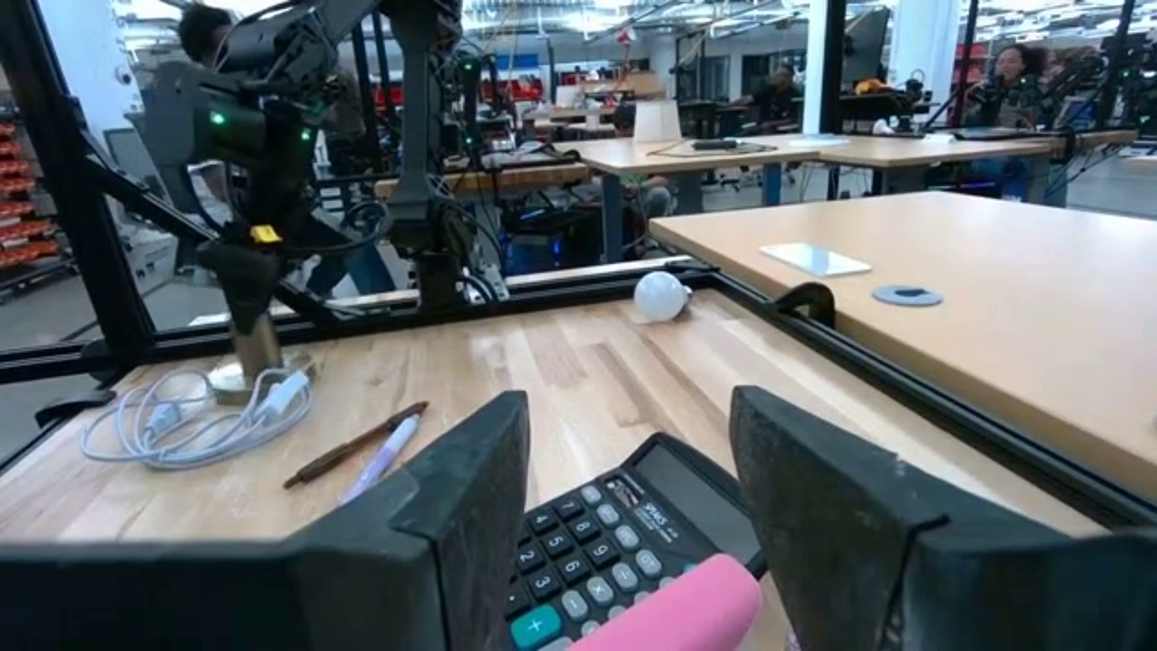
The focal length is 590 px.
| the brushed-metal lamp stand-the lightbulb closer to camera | brushed-metal lamp stand |
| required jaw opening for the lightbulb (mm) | 57 |
